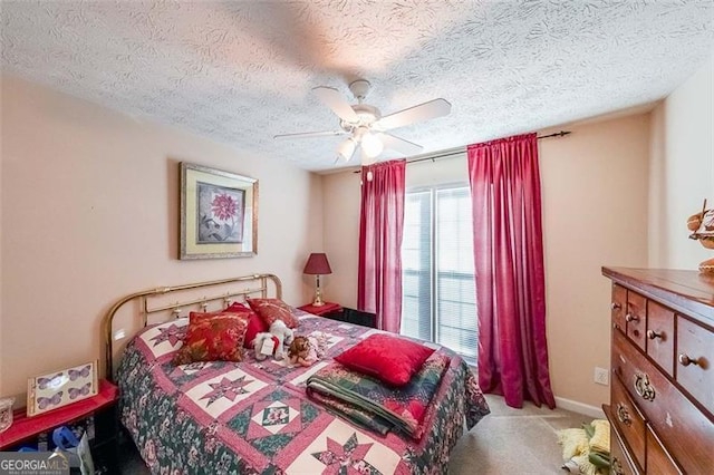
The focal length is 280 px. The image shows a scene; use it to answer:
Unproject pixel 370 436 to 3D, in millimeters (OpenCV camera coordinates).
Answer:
(61, 867, 1211)

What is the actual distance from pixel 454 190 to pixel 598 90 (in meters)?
1.41

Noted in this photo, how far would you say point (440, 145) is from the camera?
2834 millimetres

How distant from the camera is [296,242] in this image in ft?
11.8

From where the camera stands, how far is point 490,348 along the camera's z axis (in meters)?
2.69

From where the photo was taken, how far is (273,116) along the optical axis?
7.16 feet

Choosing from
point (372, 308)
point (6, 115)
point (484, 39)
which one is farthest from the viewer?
point (372, 308)

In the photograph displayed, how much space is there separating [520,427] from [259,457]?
6.92 feet

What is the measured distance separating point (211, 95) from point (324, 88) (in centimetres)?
105

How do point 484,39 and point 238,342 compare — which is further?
point 238,342

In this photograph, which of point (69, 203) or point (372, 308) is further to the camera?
point (372, 308)

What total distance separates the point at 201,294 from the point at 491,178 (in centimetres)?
298

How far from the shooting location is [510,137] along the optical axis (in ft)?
8.57

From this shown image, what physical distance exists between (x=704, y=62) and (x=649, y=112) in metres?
0.72

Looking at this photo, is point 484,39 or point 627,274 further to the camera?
point 484,39

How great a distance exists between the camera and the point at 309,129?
244 cm

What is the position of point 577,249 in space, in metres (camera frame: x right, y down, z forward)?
(1.88, 0.10, 2.38)

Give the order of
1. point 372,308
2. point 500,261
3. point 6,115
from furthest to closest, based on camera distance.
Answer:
point 372,308 → point 500,261 → point 6,115

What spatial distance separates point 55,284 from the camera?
1.82 m

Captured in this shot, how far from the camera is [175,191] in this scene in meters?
2.44

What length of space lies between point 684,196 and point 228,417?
9.38 feet

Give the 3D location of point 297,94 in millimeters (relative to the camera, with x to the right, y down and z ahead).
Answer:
(-397, -953, 1850)

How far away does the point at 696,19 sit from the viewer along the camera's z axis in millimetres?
1209
